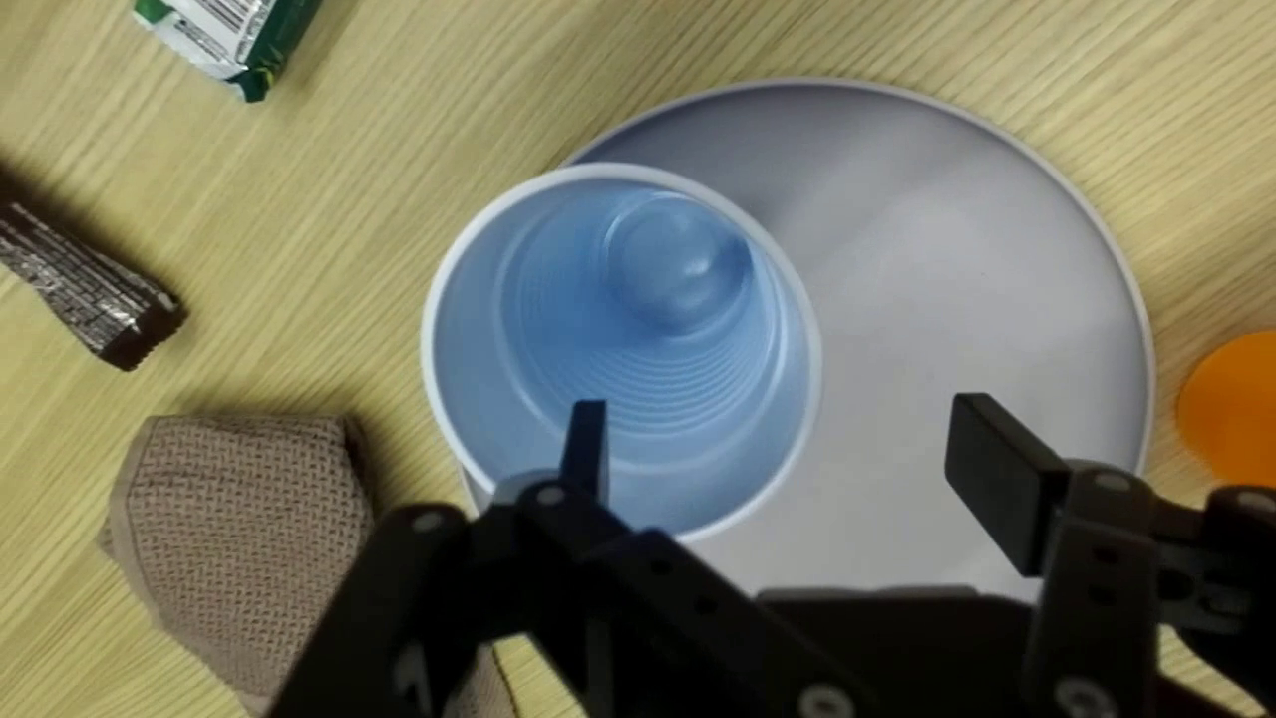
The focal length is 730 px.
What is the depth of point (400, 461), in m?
0.325
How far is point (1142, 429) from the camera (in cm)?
26.7
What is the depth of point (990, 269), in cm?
26.3
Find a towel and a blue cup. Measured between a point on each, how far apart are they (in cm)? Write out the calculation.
Towel: pixel (240, 539), depth ≈ 30.3 cm
Blue cup: pixel (628, 353), depth ≈ 26.4 cm
Difference across the image ≈ 18.0 cm
Depth difference = 30.3 - 26.4 = 3.9 cm
Distance = √(difference across the image² + depth difference²) = √(18.0² + 3.9²) = 18.4 cm
